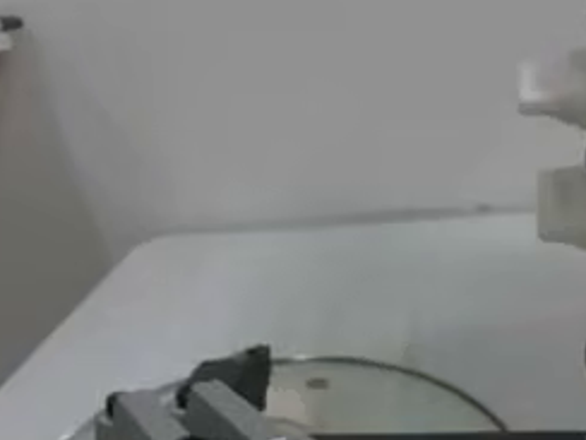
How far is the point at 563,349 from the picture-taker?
1.625ft

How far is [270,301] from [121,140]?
249mm

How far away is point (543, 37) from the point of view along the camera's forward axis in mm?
655

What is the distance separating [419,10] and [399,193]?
0.556ft

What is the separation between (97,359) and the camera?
1.904 feet

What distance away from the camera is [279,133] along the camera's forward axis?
2.416 feet

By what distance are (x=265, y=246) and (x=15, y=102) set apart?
0.277m

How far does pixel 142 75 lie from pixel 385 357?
37.2 cm

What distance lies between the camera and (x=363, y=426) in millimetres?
449

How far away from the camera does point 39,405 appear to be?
21.05 inches

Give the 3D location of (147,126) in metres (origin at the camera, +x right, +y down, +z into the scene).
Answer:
(-0.134, -0.089, 0.761)

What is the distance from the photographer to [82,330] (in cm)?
62.7

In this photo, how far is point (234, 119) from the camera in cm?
74.1

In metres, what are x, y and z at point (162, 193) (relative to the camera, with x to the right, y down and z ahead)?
(-0.123, -0.027, 0.783)

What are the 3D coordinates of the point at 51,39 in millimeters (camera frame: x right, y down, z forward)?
(-220, -167, 749)

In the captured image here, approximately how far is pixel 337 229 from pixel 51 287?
1.013 ft

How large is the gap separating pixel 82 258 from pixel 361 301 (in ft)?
1.131

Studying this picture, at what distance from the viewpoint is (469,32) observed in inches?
26.24
